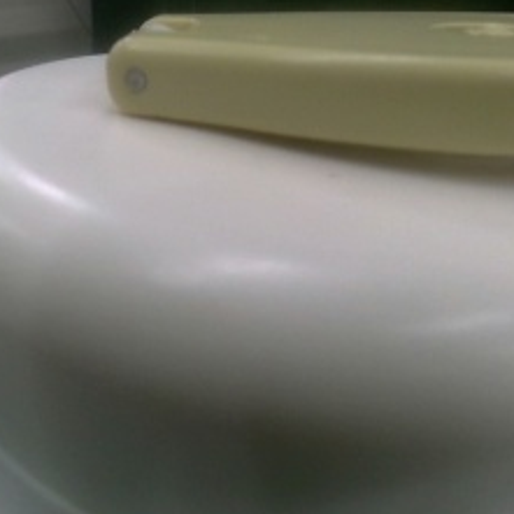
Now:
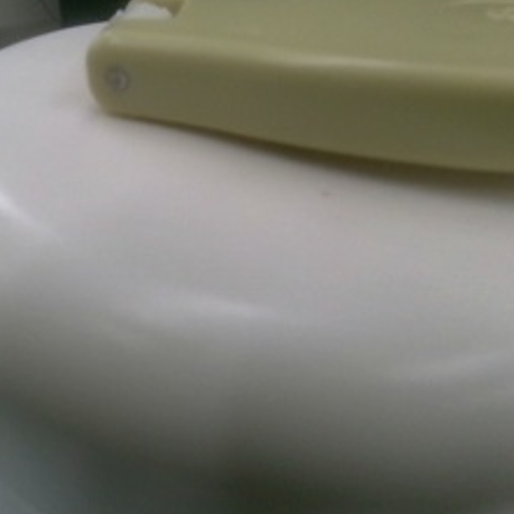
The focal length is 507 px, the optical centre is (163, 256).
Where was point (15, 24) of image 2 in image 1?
[47, 30]
